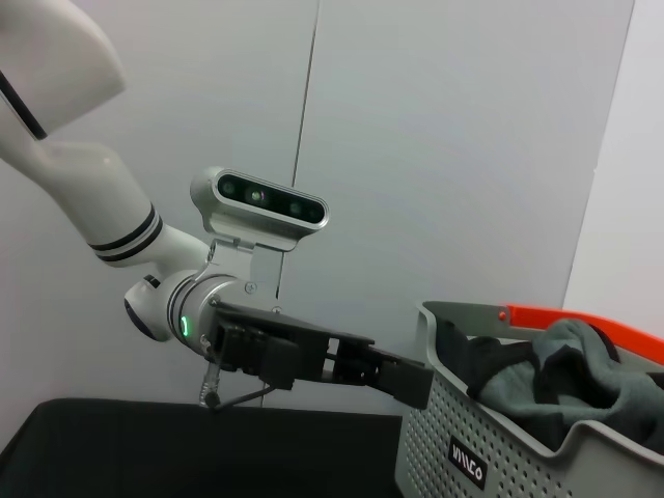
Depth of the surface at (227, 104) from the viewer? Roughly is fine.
72 cm
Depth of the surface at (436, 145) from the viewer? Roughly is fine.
79 cm
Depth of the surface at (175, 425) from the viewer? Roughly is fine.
73 cm
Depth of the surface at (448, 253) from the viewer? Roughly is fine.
82 cm
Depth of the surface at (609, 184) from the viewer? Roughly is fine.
82 cm
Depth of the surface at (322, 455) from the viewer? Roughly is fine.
72 cm
